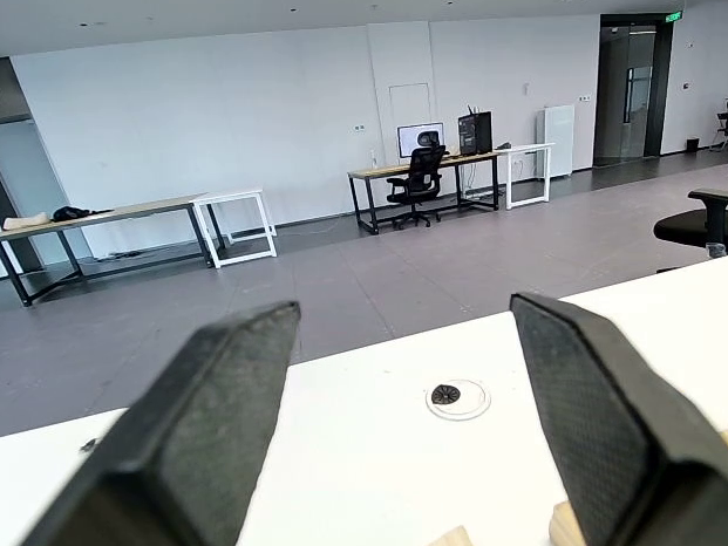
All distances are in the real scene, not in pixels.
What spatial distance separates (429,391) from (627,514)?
322mm

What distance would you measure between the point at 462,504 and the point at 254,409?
0.240 m

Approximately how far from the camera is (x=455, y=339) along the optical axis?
0.449 metres

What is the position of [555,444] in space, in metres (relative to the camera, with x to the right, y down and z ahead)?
(0.041, 0.037, 0.074)

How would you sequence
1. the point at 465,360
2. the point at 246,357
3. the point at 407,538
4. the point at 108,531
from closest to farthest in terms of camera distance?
1. the point at 108,531
2. the point at 246,357
3. the point at 407,538
4. the point at 465,360

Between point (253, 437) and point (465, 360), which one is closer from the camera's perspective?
point (253, 437)

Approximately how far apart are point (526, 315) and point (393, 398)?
0.298m

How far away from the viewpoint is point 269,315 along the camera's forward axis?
8.4cm

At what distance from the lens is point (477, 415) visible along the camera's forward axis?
1.053 ft

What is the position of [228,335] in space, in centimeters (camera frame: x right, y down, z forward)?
(-2.6, 1.2, 6.9)

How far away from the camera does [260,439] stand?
0.074m

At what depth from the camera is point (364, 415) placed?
34.4 centimetres

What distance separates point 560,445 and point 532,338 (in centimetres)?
2.4

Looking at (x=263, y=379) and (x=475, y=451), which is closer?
(x=263, y=379)

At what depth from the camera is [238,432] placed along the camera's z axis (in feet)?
0.221

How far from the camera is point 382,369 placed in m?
0.409

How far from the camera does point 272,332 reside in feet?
0.275

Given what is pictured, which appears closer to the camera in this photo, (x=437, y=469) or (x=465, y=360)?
(x=437, y=469)

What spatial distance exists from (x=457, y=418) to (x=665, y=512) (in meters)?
0.295

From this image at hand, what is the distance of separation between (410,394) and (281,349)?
303mm

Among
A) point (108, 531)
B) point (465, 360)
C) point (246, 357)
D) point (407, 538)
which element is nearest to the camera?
point (108, 531)

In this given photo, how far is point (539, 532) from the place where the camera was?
0.219m

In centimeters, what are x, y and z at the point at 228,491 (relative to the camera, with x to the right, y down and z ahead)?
(-2.5, 4.0, 6.3)
